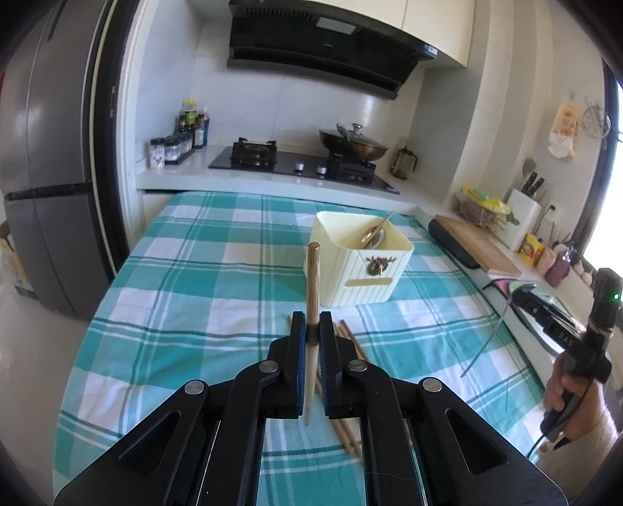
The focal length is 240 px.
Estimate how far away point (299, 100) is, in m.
1.06
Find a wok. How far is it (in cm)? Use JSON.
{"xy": [351, 144], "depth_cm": 86.7}
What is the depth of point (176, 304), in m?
0.34
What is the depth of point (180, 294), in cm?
36.1
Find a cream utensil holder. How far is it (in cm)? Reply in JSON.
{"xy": [355, 276], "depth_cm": 38.1}
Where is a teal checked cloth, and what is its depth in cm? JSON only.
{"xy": [210, 285], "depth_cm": 39.7}
